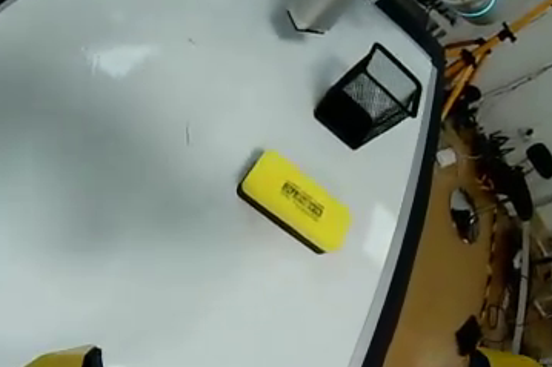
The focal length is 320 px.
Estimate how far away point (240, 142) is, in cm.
31.8
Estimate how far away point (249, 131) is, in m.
0.327
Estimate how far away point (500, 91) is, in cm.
208.4
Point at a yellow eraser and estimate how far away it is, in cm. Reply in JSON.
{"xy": [272, 188], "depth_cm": 28.8}
